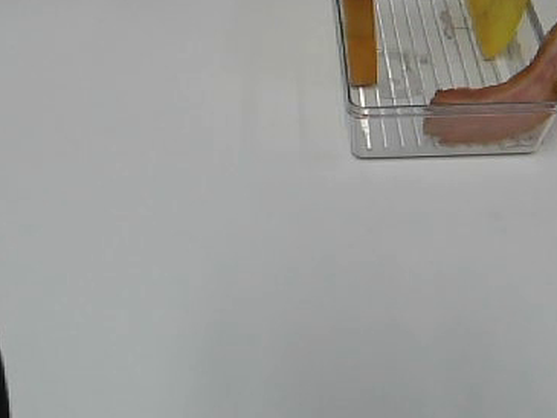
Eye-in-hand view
### Distance from camera to the surface at 118,211 minus distance to the surface at 507,412: what is it in centimeters? Round it.
8 cm.

### Can you estimate how far the surface at 118,211 is from the surface at 116,266 in centimeters? Round it.
4 cm.

### Tell me how far into the scene the surface at 447,151 sits, measured from the camera. Answer in centimeters. Round it.
48 cm.

### what is distance of the surface at 341,257 to the camera
Answer in centimeters. Round it.
43 cm.

### Given 36 cm, is the surface at 46,133 nearer the camera than that? Return a boolean.
False

